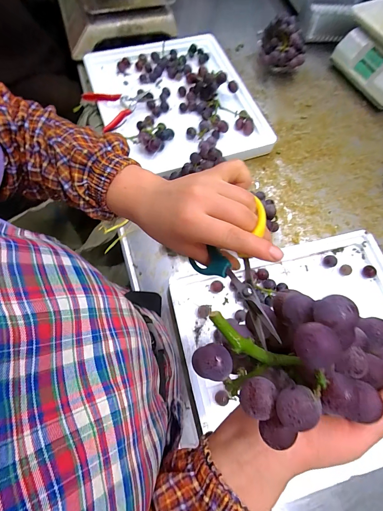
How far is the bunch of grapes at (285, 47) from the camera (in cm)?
75.9
